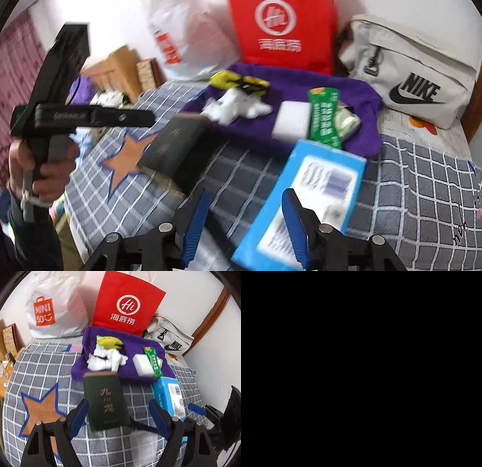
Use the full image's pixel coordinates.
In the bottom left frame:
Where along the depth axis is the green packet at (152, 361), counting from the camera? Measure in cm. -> 32.6 centimetres
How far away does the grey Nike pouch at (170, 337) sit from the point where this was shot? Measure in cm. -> 38.3 centimetres
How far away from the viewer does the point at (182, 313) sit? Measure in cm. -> 37.5 centimetres
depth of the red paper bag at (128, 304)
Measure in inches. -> 10.1 inches
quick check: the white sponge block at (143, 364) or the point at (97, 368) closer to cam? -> the point at (97, 368)
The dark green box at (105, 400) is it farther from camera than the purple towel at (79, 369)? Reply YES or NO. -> NO
